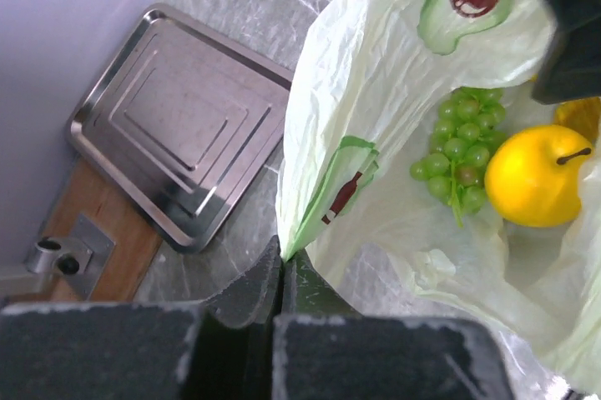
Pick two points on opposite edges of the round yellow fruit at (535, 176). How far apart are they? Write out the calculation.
Physical span ≈ 7.7 cm
Edges: (525, 225), (547, 125)
Span in the image = √((547 − 525)² + (225 − 125)²) = 102 px
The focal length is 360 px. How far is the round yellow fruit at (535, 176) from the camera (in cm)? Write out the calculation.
Distance = focal length × physical span ÷ span in the image = 360 × 7.7 ÷ 102 = 27.2 cm
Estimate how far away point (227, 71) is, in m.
0.483
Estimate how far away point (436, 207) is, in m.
0.306
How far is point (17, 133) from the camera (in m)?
0.528
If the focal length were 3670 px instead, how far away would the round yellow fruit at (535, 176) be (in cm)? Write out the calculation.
Distance = focal length × physical span ÷ span in the image = 3670 × 7.7 ÷ 102 = 277.0 cm
